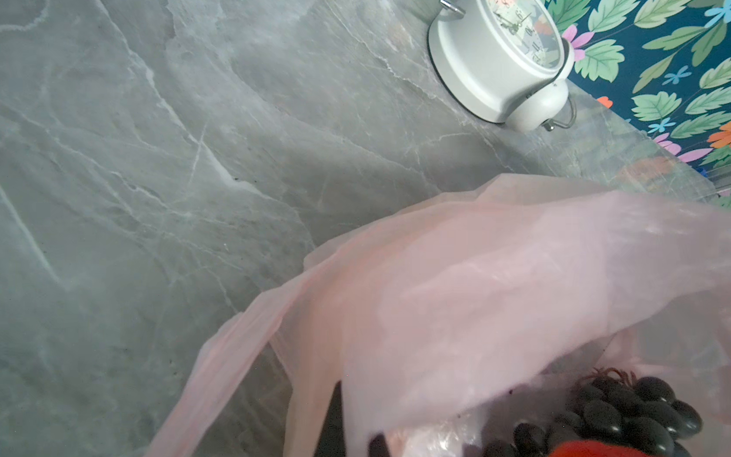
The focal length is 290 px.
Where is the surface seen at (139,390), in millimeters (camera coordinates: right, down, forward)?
(-88, 58, 110)

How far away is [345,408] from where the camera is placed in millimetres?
73

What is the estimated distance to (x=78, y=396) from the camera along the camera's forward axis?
0.332 feet

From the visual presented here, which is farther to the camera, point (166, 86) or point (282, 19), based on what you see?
point (282, 19)

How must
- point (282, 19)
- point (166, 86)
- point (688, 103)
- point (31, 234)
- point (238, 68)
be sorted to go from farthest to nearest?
point (688, 103), point (282, 19), point (238, 68), point (166, 86), point (31, 234)

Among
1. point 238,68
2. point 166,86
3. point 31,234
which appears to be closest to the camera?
point 31,234

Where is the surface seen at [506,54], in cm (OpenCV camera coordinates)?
(10.8, -12.5, 22.8)

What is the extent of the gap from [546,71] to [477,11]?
71 mm

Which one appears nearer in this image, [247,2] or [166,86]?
[166,86]

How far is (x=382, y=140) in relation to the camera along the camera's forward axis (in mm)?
209

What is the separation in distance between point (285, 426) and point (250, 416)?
0.016m

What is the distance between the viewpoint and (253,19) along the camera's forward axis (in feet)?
0.612

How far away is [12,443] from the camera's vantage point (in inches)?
3.58

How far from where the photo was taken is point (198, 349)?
0.122m

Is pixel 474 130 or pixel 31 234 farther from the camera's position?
pixel 474 130

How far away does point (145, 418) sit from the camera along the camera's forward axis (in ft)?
0.355

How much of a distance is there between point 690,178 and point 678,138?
67 mm

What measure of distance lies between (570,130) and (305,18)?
1.063 feet

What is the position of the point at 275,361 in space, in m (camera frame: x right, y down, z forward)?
(-0.042, 0.058, 0.135)

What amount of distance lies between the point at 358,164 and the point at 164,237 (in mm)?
115

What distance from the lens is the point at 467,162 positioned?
0.246 metres

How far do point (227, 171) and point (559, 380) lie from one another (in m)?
0.224

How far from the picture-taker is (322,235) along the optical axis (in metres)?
0.165
